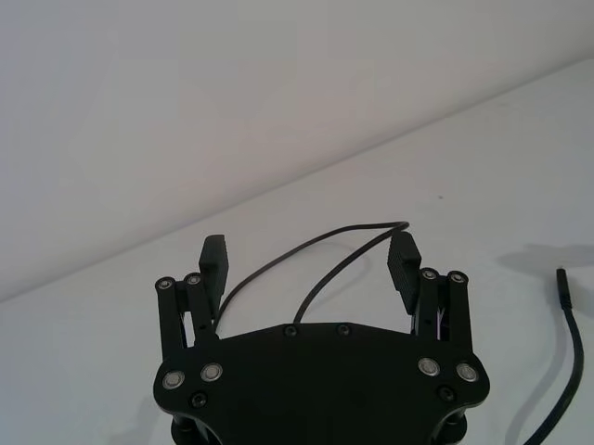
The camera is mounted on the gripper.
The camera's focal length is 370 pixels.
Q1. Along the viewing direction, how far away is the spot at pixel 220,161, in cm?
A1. around 49.1 cm

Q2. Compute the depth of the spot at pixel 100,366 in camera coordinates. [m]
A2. around 0.363 m

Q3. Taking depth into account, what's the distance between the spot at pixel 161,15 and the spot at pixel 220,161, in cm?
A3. around 18.0 cm

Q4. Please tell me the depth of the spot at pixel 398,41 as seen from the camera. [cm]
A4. around 49.9 cm

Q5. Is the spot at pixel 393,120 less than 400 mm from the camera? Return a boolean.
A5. false

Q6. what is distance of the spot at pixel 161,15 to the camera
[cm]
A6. around 37.5 cm

